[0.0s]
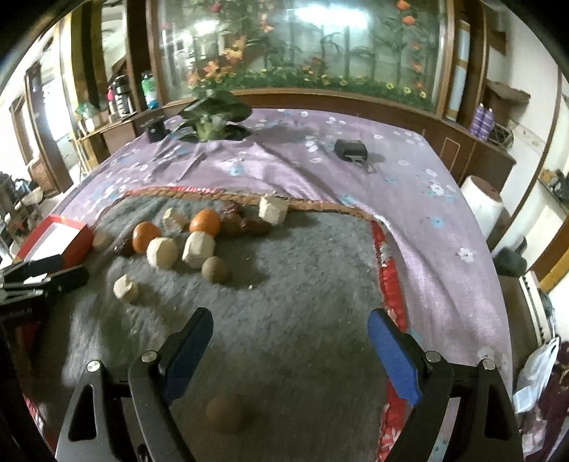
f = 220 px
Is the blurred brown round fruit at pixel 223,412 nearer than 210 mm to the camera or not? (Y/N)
Y.

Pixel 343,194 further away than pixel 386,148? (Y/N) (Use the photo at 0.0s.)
N.

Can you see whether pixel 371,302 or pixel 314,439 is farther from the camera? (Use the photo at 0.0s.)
Pixel 371,302.

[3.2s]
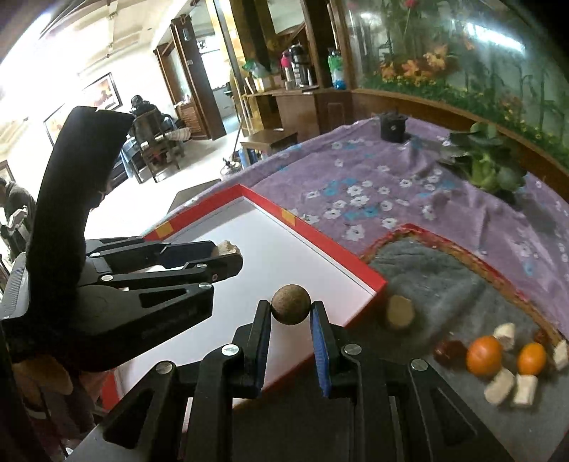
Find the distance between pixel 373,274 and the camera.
169 mm.

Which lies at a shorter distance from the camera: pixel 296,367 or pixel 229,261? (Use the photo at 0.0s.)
Pixel 296,367.

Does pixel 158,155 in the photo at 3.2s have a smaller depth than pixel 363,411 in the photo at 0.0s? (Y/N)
N.

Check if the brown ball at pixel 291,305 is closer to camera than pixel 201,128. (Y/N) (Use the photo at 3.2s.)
Y.

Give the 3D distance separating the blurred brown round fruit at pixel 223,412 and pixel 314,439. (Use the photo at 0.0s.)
61 mm.

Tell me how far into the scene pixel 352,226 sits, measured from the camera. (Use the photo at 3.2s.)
256 mm.

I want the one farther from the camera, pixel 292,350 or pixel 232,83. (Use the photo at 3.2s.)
Pixel 232,83.

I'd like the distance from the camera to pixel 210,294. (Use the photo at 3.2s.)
107 mm.

